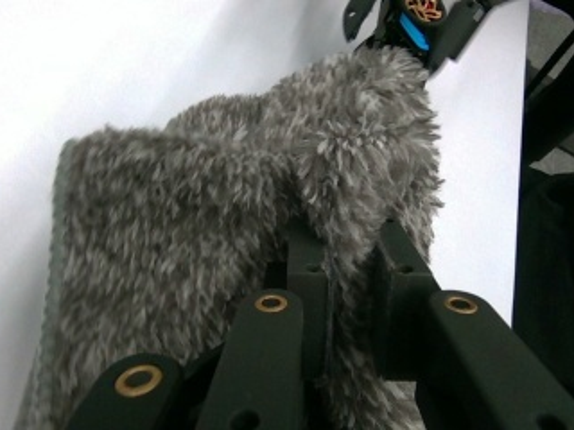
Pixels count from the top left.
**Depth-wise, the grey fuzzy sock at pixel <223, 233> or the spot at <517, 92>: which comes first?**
grey fuzzy sock at pixel <223, 233>

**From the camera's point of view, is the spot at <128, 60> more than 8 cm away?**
yes

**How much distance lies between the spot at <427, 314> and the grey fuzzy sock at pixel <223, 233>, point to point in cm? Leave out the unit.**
5.4

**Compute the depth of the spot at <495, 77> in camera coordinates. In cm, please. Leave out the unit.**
25.3

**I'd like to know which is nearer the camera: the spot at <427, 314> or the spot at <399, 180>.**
spot at <427, 314>

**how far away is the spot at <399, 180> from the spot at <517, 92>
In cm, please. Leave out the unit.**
22.0

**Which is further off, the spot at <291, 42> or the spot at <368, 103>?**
spot at <291, 42>

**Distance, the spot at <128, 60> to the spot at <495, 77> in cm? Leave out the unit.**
22.6

